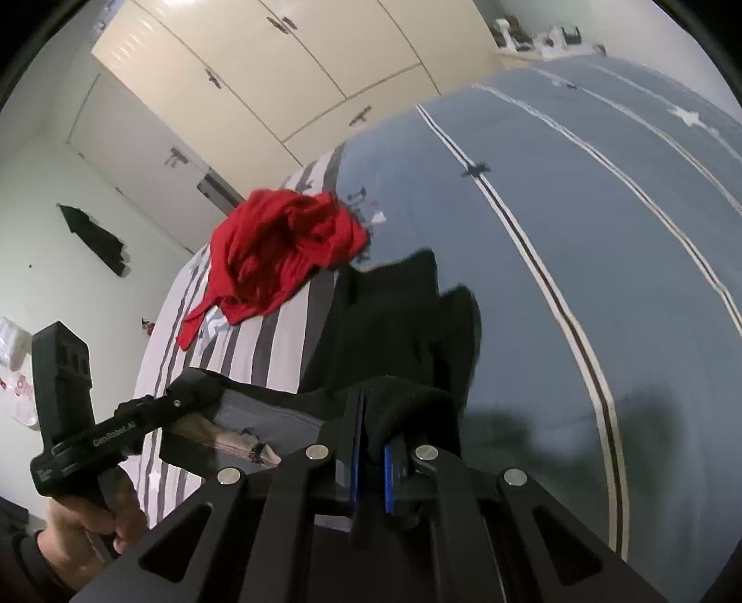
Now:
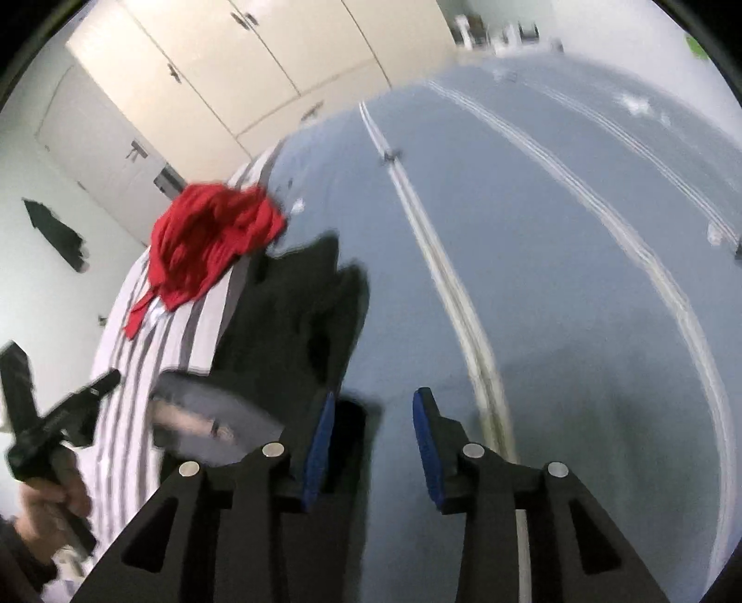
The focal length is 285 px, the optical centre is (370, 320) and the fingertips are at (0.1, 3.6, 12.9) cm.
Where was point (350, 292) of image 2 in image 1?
[467, 322]
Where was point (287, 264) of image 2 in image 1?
[382, 283]
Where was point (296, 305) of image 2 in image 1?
[406, 331]
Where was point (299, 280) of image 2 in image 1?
[402, 304]
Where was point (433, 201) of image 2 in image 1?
[531, 221]
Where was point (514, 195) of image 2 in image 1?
[606, 219]
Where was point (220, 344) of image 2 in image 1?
[310, 367]
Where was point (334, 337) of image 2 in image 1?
[453, 373]
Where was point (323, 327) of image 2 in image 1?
[444, 360]
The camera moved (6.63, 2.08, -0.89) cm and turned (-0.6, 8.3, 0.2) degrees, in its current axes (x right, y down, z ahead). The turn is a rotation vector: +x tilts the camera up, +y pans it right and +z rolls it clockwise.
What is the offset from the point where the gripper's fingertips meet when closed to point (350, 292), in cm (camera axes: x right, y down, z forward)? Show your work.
Same point in image 1: (467, 322)
Lens distortion: small
Without the rotation = (467, 322) rotated by (0.6, -8.3, -0.2) degrees = (423, 319)
Parallax in x = 423 - 350 = 73 px
Pixels from centre = 423 - 370 = 53 px
Depth = (focal length × move right - pixels from centre × move ahead) / parallax = (285 × 6.63 - 53 × (-0.89)) / 73 = (1889.55 - (-47.17)) / 73 = 1936.72 / 73 = 26.5 cm
Right of the camera = (x - centre x) × depth / focal length = (350 - 370) × 26.5 / 285 = -1.9 cm
Down from the camera = (y - centre y) × depth / focal length = (292 - 320) × 26.5 / 285 = -2.6 cm
Offset = (right, down, depth) - fingertips = (-1.9, -2.6, 26.5) - (0.1, 3.6, 12.9) = (-2.0, -6.2, 13.6) cm
Would closing now pinch that exact spot? no
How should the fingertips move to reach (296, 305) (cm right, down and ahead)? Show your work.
Same point in image 1: (406, 331)
Lens distortion: small
Without the rotation = (406, 331) rotated by (0.6, -8.3, -0.2) degrees = (365, 328)
Parallax in x = 365 - 296 = 69 px
Pixels from centre = 365 - 370 = -5 px
Depth = (focal length × move right - pixels from centre × move ahead) / parallax = (285 × 6.63 - (-5) × (-0.89)) / 69 = (1889.55 - 4.45) / 69 = 1885.1 / 69 = 27.3 cm
Right of the camera ≈ -7.3 cm
Down from the camera ≈ -1.5 cm
Offset = (right, down, depth) - fingertips = (-7.3, -1.5, 27.3) - (0.1, 3.6, 12.9) = (-7.4, -5.1, 14.4) cm
Would closing now pinch that exact spot? no
